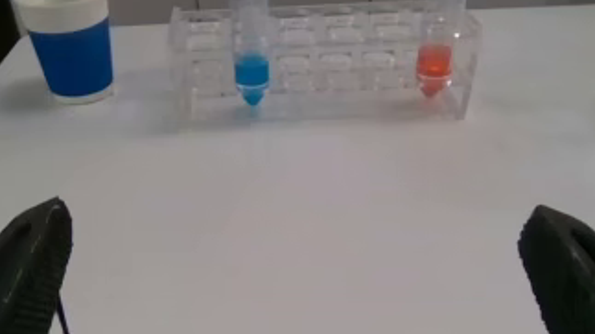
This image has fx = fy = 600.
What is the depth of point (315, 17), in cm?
49.5
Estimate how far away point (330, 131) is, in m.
0.478
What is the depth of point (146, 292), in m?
0.353
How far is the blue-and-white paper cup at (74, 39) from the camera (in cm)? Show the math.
Real span ≈ 6.4 cm
Edges: (32, 41), (109, 38)
Apparent span = √((109 - 32)² + (41 - 38)²) = 77 px
Depth = focal length · real span / apparent span = 600 · 6.4 / 77 = 49.9 cm
